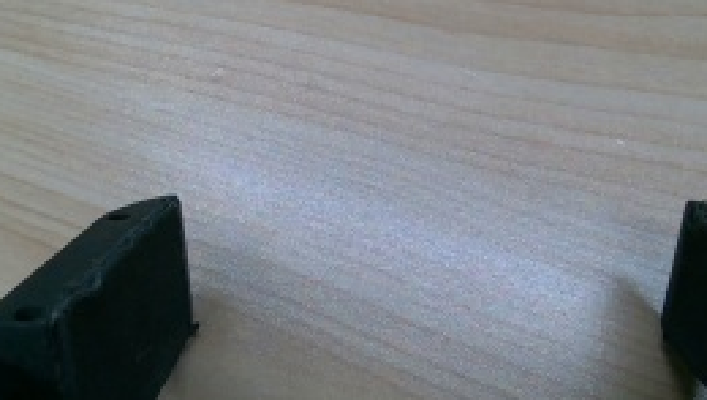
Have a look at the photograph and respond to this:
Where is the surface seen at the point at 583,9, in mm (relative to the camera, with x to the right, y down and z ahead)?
(52, -43, 131)

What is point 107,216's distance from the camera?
82mm

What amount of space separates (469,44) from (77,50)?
85mm

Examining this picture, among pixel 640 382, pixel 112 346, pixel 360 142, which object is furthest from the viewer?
pixel 360 142

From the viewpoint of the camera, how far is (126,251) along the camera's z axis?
0.072 meters

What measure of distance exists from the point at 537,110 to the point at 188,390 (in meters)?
0.083

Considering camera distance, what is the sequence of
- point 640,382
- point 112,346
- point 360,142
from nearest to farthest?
point 112,346
point 640,382
point 360,142

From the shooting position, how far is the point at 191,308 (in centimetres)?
10.2

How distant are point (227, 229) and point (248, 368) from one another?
2.6 cm

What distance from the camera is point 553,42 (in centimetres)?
12.7

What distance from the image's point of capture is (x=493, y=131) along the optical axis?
0.116 metres

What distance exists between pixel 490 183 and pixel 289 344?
47 mm

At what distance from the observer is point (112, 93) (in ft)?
0.410

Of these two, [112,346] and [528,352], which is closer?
[112,346]

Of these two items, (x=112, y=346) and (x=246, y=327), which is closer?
(x=112, y=346)

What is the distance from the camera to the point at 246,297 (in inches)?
4.02

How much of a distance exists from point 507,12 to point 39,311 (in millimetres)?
111

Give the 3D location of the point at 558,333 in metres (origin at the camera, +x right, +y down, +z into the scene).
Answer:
(0.034, 0.022, 0.097)

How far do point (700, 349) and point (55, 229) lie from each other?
0.355ft

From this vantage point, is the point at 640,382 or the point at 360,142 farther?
the point at 360,142

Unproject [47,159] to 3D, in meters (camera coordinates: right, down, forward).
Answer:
(-0.060, -0.008, 0.118)

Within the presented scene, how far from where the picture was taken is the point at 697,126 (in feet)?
0.378

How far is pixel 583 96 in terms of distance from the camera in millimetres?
120
